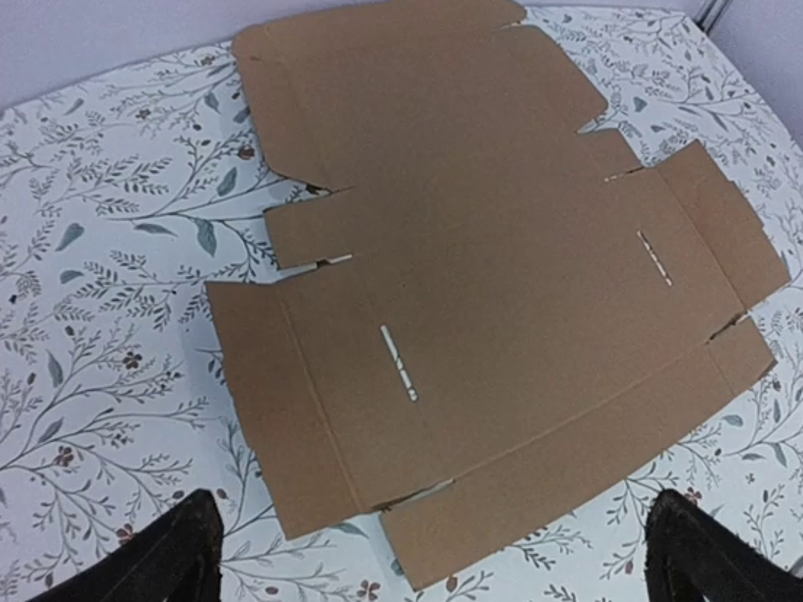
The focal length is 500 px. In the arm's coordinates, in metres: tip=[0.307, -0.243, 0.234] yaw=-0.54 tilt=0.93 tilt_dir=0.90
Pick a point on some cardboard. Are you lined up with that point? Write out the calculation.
Cardboard: pixel (530, 322)
Going straight down, the gripper lands at: (371, 517)
Gap right in the image ≈ 0.115 m
Gap up in the image ≈ 0.146 m
Image right, in the arm's axes = (cos(yaw), sin(yaw)) = (cos(-0.54), sin(-0.54)) = (0.858, -0.514)
Image up, in the arm's axes = (-sin(yaw), cos(yaw)) = (0.514, 0.858)
Move = gap right × image right + gap up × image up = 0.115 × (0.858, -0.514) + 0.146 × (0.514, 0.858) = (0.174, 0.066) m
New position = tip + move = (0.307, -0.243) + (0.174, 0.066) = (0.481, -0.177) m
Distance to move = √(0.174² + 0.066²) = 0.186 m
Lined up (within 0.02 m)? 0.186 ≥ 0.02, so no
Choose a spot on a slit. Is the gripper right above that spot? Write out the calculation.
Slit: pixel (643, 239)
Going straight down, the gripper lands at: (371, 517)
Gap right in the image ≈ 0.240 m
Gap up in the image ≈ 0.236 m
Image right, in the arm's axes = (cos(yaw), sin(yaw)) = (cos(-0.54), sin(-0.54)) = (0.858, -0.514)
Image up, in the arm's axes = (-sin(yaw), cos(yaw)) = (0.514, 0.858)
Move = gap right × image right + gap up × image up = 0.240 × (0.858, -0.514) + 0.236 × (0.514, 0.858) = (0.327, 0.079) m
New position = tip + move = (0.307, -0.243) + (0.327, 0.079) = (0.634, -0.164) m
Distance to move = √(0.327² + 0.079²) = 0.336 m
Lined up (within 0.02 m)? 0.336 ≥ 0.02, so no
